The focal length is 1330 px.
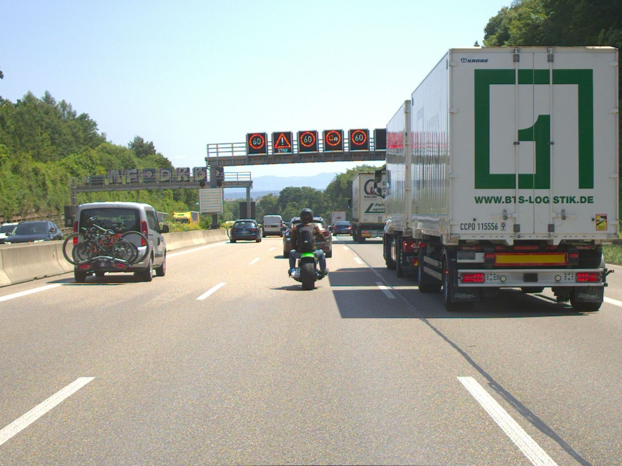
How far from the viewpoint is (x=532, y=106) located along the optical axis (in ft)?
63.4

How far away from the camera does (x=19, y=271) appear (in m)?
29.3

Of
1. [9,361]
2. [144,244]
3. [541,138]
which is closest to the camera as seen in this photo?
[9,361]

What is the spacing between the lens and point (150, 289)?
2727 cm

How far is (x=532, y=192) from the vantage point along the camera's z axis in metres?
19.3

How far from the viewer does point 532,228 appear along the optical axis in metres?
19.4

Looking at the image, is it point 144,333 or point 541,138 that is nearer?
point 144,333

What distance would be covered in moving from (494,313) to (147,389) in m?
9.81

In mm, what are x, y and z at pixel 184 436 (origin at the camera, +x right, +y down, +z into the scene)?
(-865, 1383, 9120)

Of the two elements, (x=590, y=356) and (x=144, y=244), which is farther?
(x=144, y=244)

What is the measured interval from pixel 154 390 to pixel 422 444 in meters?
3.47

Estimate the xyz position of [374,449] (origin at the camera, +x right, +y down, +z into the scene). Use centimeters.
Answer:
(41, 140, 863)

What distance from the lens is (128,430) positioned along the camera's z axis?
939 cm

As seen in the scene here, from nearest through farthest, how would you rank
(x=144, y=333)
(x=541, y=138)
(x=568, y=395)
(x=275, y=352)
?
1. (x=568, y=395)
2. (x=275, y=352)
3. (x=144, y=333)
4. (x=541, y=138)

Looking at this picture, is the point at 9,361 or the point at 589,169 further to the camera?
the point at 589,169

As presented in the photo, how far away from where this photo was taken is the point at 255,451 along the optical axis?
859 cm

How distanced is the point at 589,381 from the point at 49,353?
5.95m

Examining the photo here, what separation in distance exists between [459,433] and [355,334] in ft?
25.9

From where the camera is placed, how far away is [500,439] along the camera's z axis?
29.8 feet

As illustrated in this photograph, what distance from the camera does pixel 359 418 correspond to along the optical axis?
993 centimetres

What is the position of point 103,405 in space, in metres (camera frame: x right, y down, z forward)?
(-1.66, 1.38, 10.71)

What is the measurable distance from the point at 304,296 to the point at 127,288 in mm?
4229

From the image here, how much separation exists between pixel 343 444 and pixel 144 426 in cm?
159
